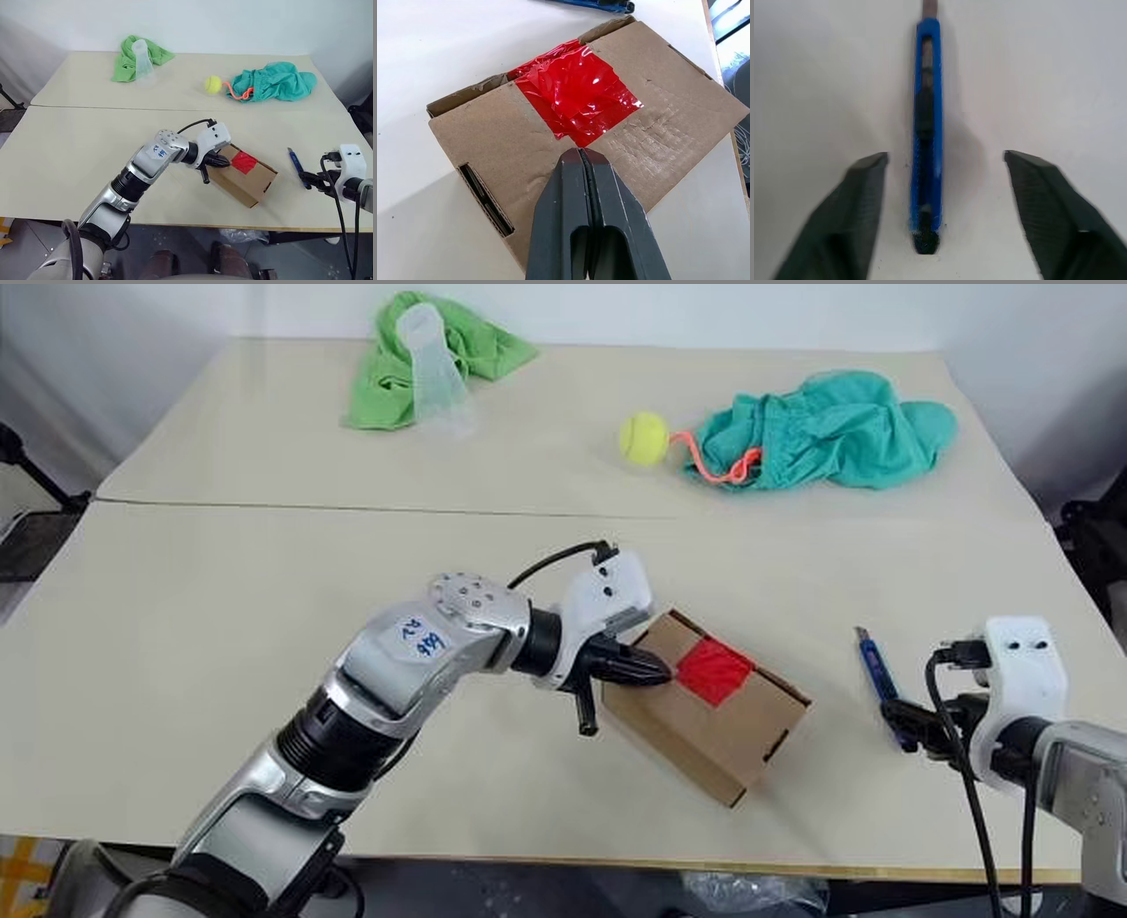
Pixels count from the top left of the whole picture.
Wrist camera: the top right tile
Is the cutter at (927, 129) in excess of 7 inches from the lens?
no
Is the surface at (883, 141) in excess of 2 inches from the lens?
yes
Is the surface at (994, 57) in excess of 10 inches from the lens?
no
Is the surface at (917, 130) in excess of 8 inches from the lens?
no
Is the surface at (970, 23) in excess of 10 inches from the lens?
no
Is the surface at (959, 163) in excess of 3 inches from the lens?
yes
